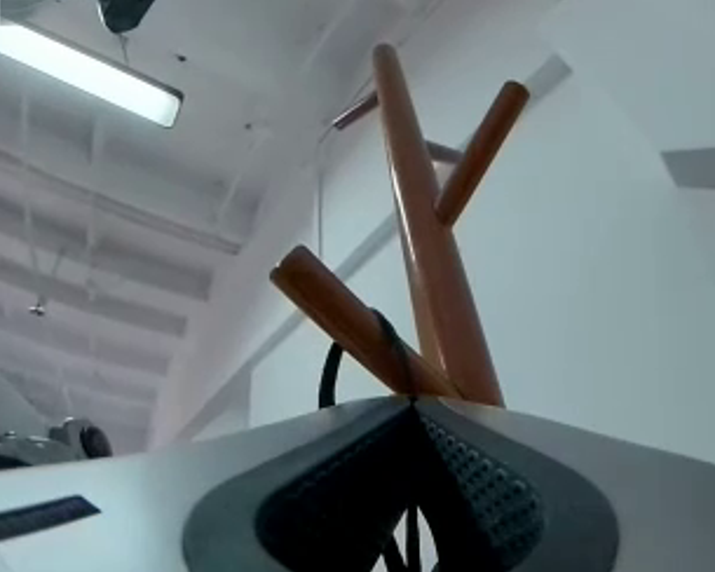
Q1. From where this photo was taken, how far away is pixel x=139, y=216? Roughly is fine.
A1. 2599 mm.

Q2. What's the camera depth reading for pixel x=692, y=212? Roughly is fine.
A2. 431 mm.

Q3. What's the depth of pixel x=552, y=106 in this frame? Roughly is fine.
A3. 739 mm.

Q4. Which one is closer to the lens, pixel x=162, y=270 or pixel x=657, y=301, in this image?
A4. Pixel x=657, y=301.

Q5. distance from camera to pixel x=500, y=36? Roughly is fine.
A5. 902 mm.

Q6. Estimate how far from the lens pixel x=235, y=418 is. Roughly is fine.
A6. 2678 mm.

